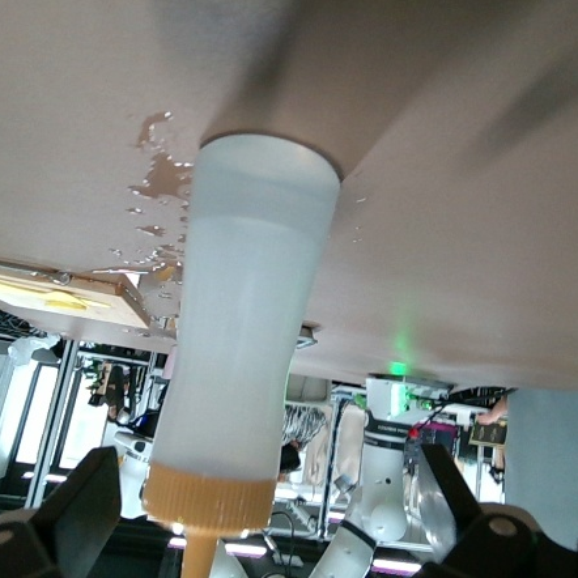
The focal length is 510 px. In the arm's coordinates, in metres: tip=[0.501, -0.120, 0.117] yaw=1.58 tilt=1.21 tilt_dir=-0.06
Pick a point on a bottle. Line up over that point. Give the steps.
Bottle: at (250, 344)
Going straight down, the gripper lands at: (327, 111)
Gap right in the picture ≈ -0.016 m
Gap up in the picture ≈ -0.031 m
Picture right, in the arm's axes = (cos(yaw), sin(yaw)) = (cos(1.58), sin(1.58)) = (-0.009, 1.000)
Picture up, in the arm's axes = (-sin(yaw), cos(yaw)) = (-1.000, -0.009)
Move = gap right × picture right + gap up × picture up = -0.016 × (-0.009, 1.000) + (-0.031) × (-1.000, -0.009) = (0.031, -0.016) m
Goal = tip + move = (0.501, -0.120) + (0.031, -0.016) = (0.532, -0.136) m
Length of the move = √(0.031² + (-0.016)²) = 0.035 m
Lined up to begin with (within 0.02 m)? 0.035 ≥ 0.02, so no
